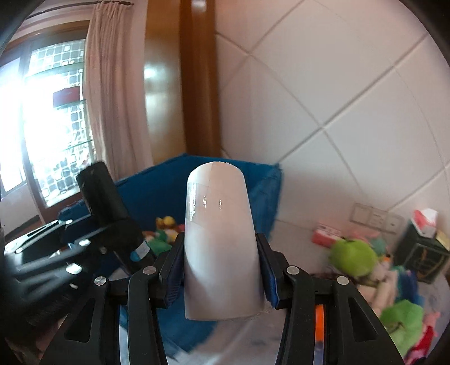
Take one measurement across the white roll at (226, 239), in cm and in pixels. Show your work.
Actual size ≈ 4.1 cm
Opposite edges: (184, 241), (255, 239)
Size in pixels = √((255 - 184)² + (241 - 239)²) = 71 px
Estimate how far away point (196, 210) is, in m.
0.102
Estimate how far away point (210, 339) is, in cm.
30.1
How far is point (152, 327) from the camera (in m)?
0.043
